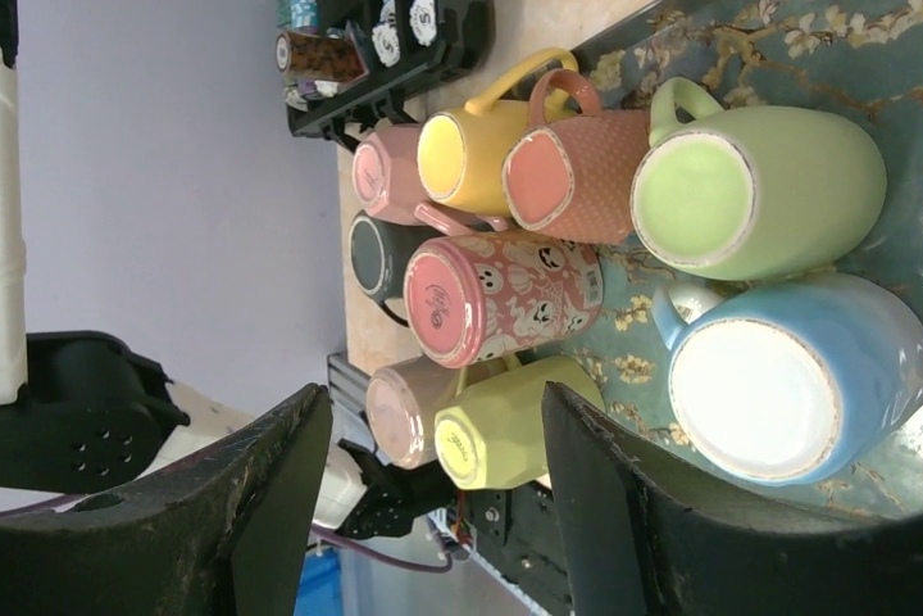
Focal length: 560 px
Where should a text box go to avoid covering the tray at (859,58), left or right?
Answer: left
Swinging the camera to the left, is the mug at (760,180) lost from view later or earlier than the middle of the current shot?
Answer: earlier
